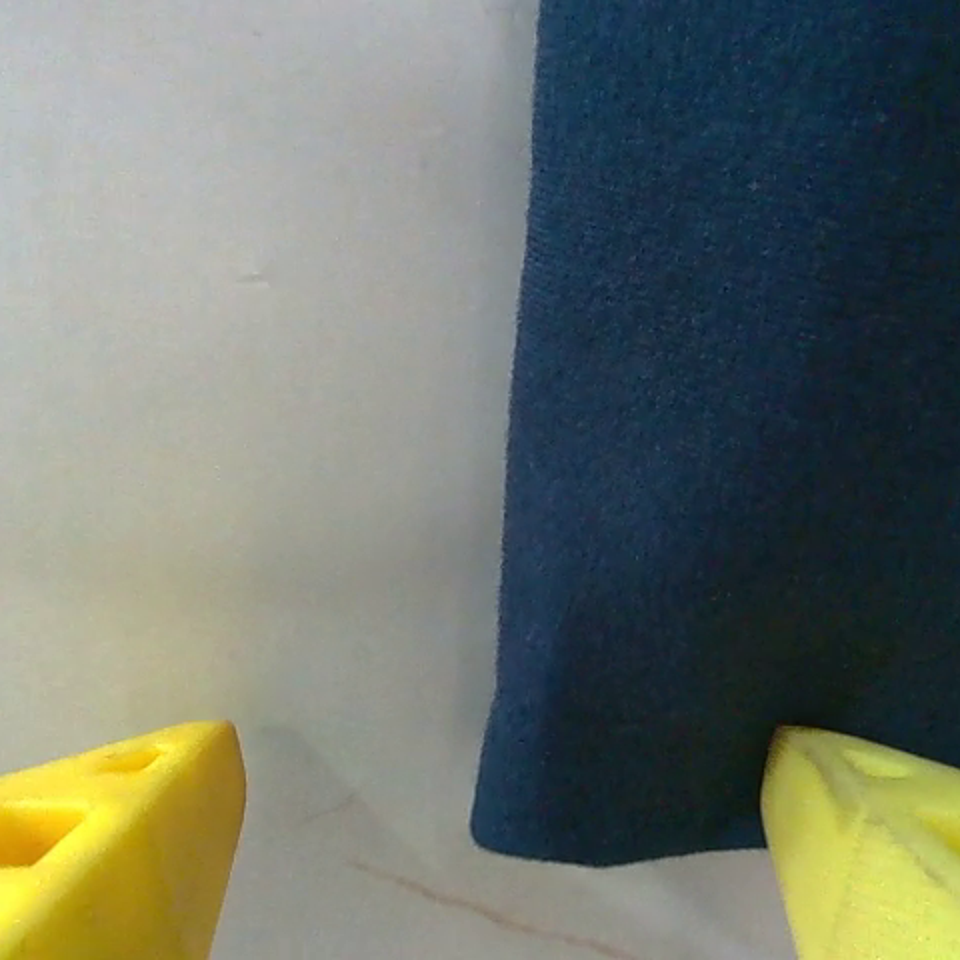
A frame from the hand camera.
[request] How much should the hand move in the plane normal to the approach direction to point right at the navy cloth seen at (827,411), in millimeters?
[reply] 33 millimetres right, then 42 millimetres up
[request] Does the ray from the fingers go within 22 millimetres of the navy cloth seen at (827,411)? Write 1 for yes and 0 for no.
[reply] 0
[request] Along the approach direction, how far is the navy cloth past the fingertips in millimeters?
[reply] 7 millimetres
